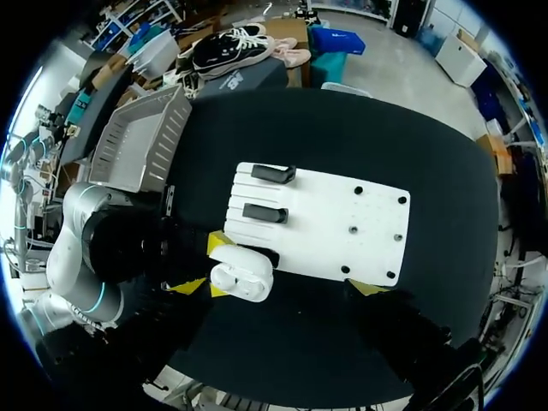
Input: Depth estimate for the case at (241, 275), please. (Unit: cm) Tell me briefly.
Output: The estimated depth of the case at (241, 275) from the camera is 12.9 centimetres.
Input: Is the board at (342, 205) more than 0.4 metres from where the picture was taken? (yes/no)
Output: No.
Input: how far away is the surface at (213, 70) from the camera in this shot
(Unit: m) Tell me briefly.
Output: The surface at (213, 70) sits 0.442 metres from the camera.
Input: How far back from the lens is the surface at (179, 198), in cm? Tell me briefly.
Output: The z-distance from the camera to the surface at (179, 198) is 32.0 centimetres.
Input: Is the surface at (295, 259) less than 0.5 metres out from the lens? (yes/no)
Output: Yes.
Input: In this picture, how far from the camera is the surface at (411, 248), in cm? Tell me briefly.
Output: The surface at (411, 248) is at a depth of 24.2 centimetres.
